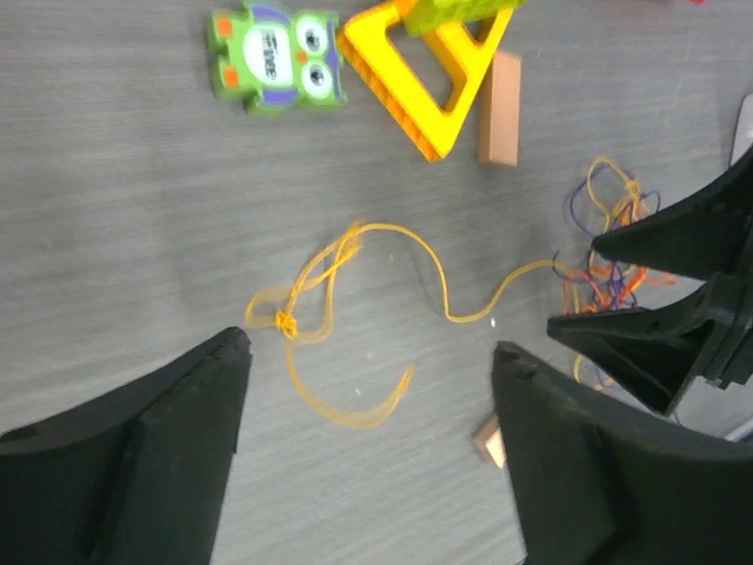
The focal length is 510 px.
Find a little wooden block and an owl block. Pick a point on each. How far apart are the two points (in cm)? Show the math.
Little wooden block: at (501, 85), depth ≈ 34.6 cm
Owl block: at (273, 47), depth ≈ 26.3 cm
Difference across the image ≈ 13.9 cm
Depth difference = 34.6 - 26.3 = 8.3 cm
Distance = sqrt(difference across the image^2 + depth difference^2) = sqrt(13.9^2 + 8.3^2) = 16.2 cm
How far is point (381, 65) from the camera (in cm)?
29.7
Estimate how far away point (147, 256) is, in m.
0.254
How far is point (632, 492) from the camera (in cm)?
6.8
